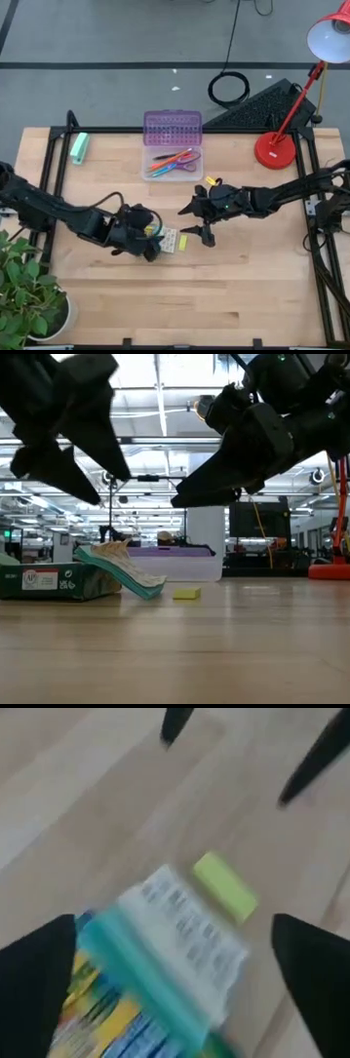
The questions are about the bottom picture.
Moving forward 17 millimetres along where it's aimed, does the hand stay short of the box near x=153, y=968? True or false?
True
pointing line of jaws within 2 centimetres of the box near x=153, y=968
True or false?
False
